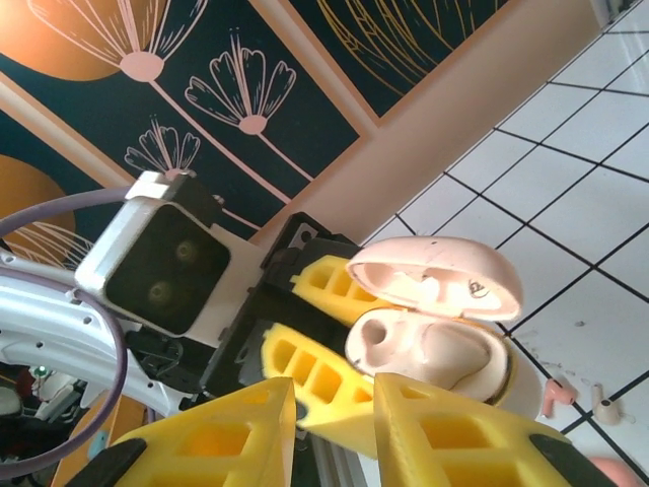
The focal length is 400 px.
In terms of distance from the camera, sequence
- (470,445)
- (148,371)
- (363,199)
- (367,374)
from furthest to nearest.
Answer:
1. (363,199)
2. (148,371)
3. (367,374)
4. (470,445)

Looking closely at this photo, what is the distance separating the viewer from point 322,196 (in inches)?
27.48

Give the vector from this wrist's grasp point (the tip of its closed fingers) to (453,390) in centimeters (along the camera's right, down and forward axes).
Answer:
(3.0, 0.1, 0.7)

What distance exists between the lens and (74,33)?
525mm

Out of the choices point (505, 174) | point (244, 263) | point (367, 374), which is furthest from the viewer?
point (505, 174)

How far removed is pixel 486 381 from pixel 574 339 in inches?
12.24

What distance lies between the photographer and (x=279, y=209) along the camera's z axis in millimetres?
693

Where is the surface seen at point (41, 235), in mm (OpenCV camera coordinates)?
(-461, -19, 646)

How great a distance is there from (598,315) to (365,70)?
0.47m

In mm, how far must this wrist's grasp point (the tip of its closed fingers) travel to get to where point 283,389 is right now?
17

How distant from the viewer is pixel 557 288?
384mm

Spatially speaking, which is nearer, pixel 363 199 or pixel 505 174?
pixel 505 174

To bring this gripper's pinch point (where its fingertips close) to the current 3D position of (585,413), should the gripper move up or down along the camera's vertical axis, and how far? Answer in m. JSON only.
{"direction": "down", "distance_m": 0.093}

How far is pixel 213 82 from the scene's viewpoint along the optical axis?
1.925 ft

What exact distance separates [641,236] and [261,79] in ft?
1.68

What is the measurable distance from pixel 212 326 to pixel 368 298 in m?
0.08

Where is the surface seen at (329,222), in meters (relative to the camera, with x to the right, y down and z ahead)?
(0.009, -0.045, 0.720)

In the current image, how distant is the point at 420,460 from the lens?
0.06 m

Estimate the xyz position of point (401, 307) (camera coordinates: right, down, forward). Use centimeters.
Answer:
(2.3, 1.8, 12.2)

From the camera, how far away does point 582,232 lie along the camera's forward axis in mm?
404

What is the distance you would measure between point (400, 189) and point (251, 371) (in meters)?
0.61

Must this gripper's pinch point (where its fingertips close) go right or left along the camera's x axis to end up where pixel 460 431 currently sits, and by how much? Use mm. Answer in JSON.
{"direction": "right", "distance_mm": 22}

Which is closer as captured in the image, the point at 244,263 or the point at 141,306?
the point at 141,306

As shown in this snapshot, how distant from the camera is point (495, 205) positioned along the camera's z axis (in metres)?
0.52

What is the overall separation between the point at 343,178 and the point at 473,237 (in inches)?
10.48

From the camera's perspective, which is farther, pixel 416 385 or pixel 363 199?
pixel 363 199

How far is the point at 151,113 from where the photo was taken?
1.927 ft
